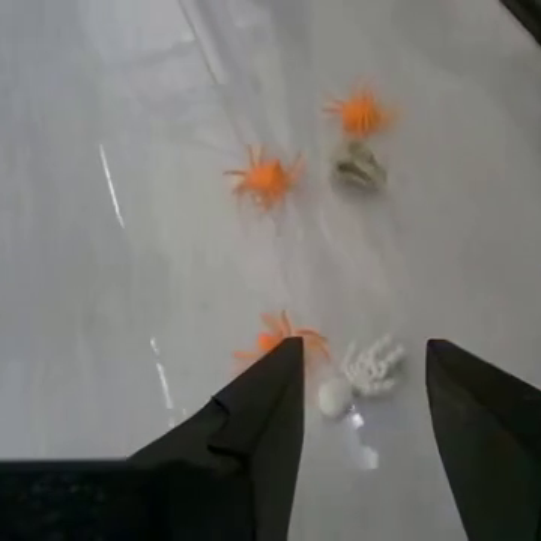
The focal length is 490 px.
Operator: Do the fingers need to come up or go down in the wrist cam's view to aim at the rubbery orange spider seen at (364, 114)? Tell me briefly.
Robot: Up, toward the rubbery orange spider seen at (364, 114).
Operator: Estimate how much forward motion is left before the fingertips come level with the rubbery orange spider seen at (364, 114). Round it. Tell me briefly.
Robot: Approximately 13 cm.
